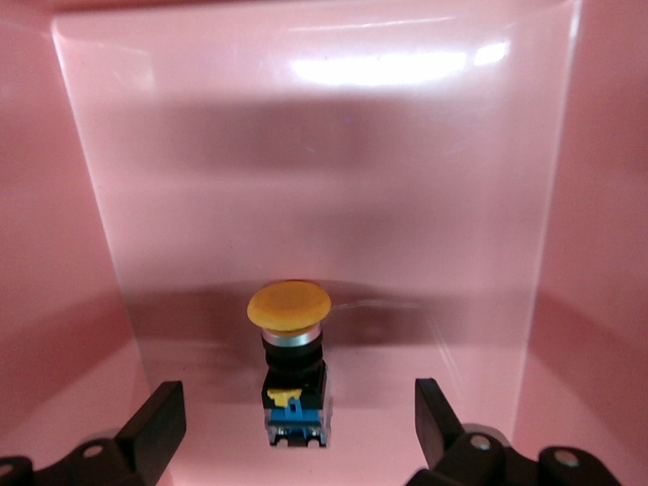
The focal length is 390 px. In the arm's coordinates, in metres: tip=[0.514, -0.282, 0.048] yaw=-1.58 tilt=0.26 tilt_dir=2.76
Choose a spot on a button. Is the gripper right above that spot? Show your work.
Button: at (292, 356)
Where the gripper would land: (306, 358)
Error right in the image ≈ -0.006 m
Error up in the image ≈ 0.002 m
Image right, in the arm's axes = (cos(yaw), sin(yaw)) = (cos(-1.58), sin(-1.58)) = (-0.009, -1.000)
Image up, in the arm's axes = (-sin(yaw), cos(yaw)) = (1.000, -0.009)
Move = error right × image right + error up × image up = -0.006 × (-0.009, -1.000) + 0.002 × (1.000, -0.009) = (0.002, 0.006) m
New position = tip + move = (0.514, -0.282) + (0.002, 0.006) = (0.516, -0.276) m
Length of the move = √(0.002² + 0.006²) = 0.006 m
Lined up (within 0.02 m)? 0.006 < 0.02, so yes
